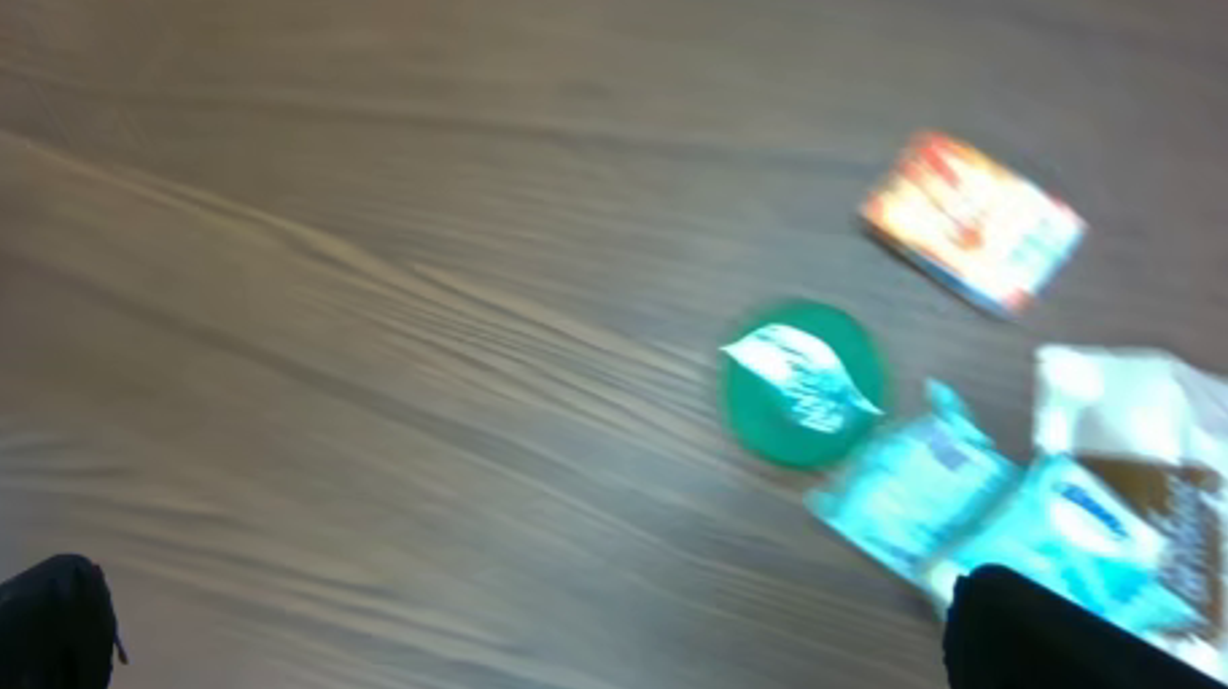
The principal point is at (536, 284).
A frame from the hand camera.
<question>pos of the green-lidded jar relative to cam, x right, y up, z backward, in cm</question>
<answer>(10.2, -3.8, -33.4)</answer>
